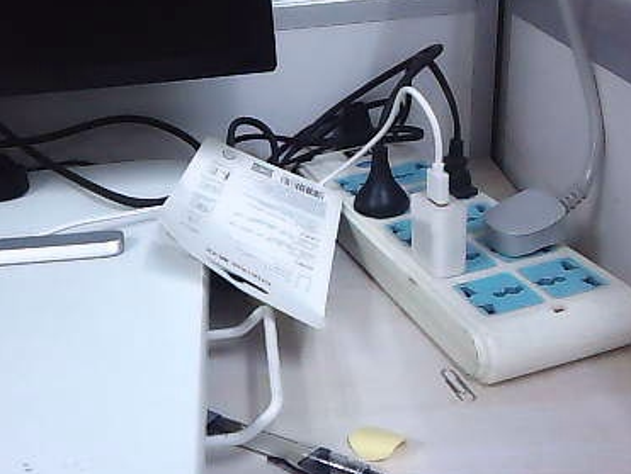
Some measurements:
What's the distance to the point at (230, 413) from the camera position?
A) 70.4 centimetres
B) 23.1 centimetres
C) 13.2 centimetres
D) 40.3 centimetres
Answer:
D
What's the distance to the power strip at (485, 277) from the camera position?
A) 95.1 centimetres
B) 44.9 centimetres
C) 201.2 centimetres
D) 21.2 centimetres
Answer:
B
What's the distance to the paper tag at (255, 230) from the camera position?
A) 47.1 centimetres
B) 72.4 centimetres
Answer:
A
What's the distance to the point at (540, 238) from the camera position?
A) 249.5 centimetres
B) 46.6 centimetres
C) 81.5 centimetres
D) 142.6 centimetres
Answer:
B
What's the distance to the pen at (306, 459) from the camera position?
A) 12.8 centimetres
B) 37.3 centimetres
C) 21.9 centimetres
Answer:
B
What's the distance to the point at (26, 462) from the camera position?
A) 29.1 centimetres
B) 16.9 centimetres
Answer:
A
